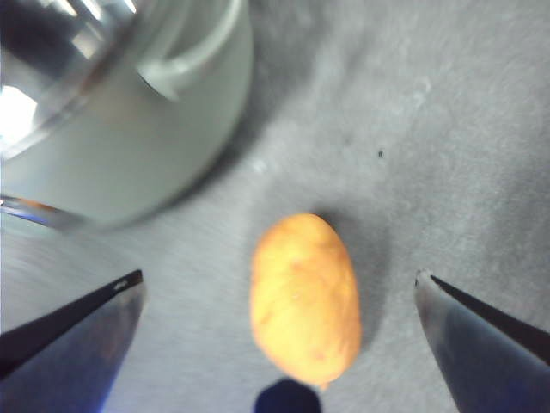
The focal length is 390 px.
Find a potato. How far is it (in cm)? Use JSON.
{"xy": [304, 297], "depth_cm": 20.3}
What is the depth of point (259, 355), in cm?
25.8
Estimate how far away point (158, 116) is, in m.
0.207
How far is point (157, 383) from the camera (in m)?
0.271
